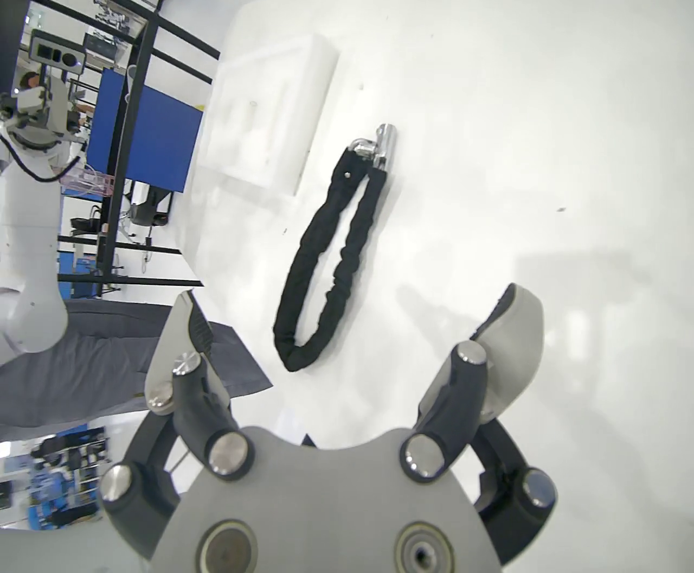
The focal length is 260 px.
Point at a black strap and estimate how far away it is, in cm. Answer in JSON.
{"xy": [353, 167], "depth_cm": 28.2}
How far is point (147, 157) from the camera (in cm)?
127.8
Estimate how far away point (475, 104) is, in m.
0.218
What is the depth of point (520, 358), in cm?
7.8
